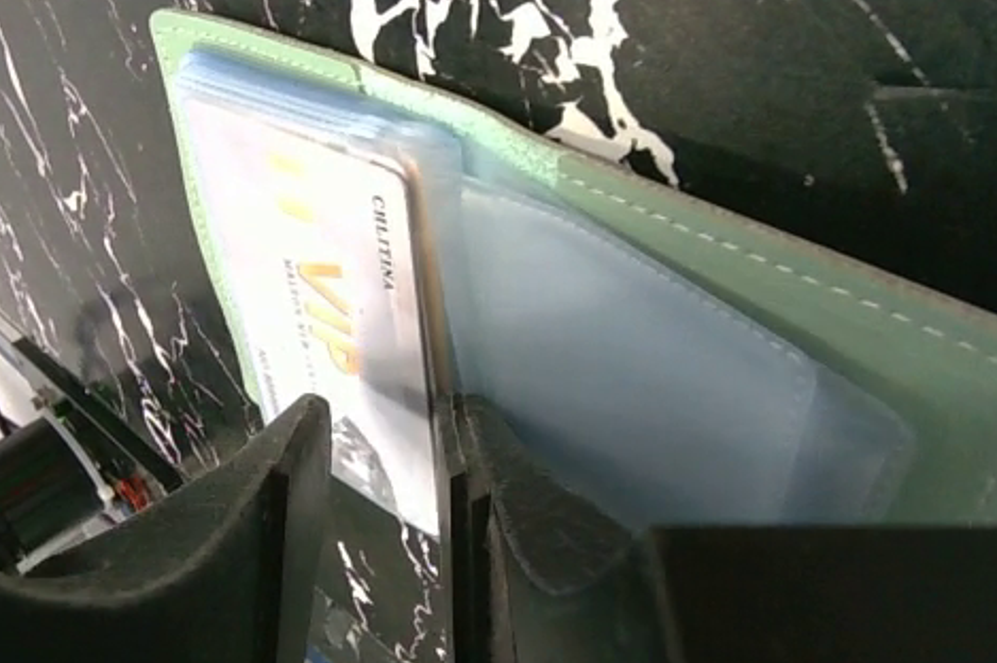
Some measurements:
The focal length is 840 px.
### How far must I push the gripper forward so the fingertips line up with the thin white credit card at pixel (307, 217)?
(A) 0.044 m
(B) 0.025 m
B

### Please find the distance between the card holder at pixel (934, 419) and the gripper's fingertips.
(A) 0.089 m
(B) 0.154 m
A

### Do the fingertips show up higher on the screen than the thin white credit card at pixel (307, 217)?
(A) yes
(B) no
B

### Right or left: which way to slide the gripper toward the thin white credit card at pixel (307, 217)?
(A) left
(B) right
A

